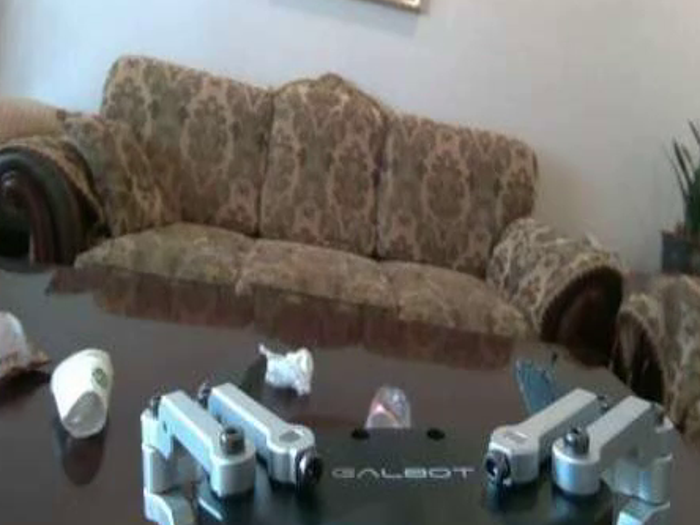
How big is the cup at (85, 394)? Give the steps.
Physical span: about 8.3 cm
Opposite edges: (52, 394), (111, 394)
Span in the image = 111 - 52 = 59 px
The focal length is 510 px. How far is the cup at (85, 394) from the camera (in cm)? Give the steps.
Depth = focal length * physical span / span in the image = 510 * 8.3 / 59 = 71.7 cm
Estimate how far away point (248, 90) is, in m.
2.411
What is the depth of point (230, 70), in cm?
264.6
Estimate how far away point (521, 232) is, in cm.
233.3
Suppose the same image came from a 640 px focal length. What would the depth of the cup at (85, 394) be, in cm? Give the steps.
Depth = focal length * physical span / span in the image = 640 * 8.3 / 59 = 90.0 cm
